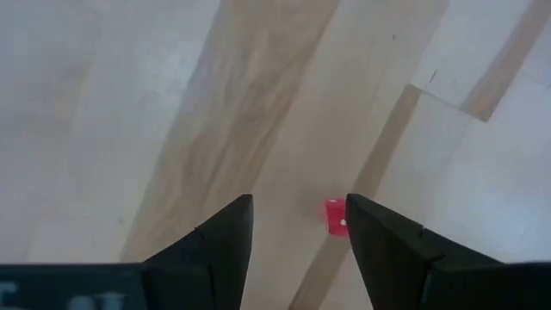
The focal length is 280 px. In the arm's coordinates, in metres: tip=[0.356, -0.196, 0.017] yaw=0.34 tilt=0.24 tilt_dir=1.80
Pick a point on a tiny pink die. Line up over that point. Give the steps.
Tiny pink die: pixel (335, 216)
Going straight down, the gripper lands at: (297, 191)
Gap right in the image ≈ 0.018 m
Gap up in the image ≈ -0.013 m
Image right, in the arm's axes = (cos(yaw), sin(yaw)) = (cos(0.34), sin(0.34)) = (0.943, 0.333)
Image up, in the arm's axes = (-sin(yaw), cos(yaw)) = (-0.333, 0.943)
Move = gap right × image right + gap up × image up = 0.018 × (0.943, 0.333) + (-0.013) × (-0.333, 0.943) = (0.021, -0.006) m
New position = tip + move = (0.356, -0.196) + (0.021, -0.006) = (0.377, -0.202) m
Length of the move = √(0.021² + (-0.006)²) = 0.022 m
Already lined up (within 0.02 m)? 0.022 ≥ 0.02, so no
